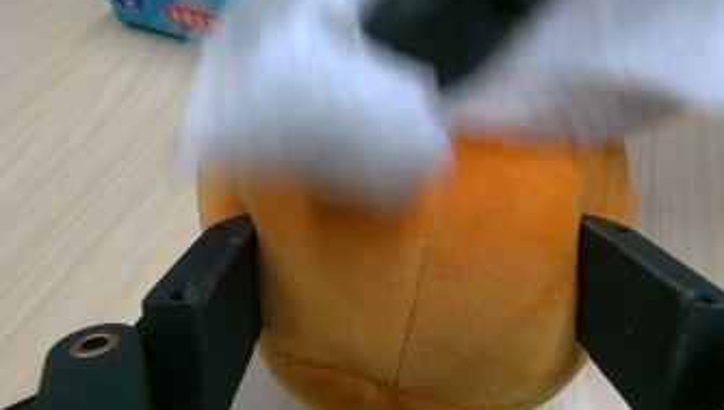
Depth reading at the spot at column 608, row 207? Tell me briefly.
9.9 centimetres from the camera.
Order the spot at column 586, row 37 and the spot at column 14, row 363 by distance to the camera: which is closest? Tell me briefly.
The spot at column 586, row 37 sits closer.
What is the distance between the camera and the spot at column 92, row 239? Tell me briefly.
The spot at column 92, row 239 sits about 21.6 centimetres away.
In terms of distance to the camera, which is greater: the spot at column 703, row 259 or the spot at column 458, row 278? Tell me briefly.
That would be the spot at column 703, row 259.
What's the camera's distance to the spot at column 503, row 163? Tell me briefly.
About 8.7 centimetres from the camera.
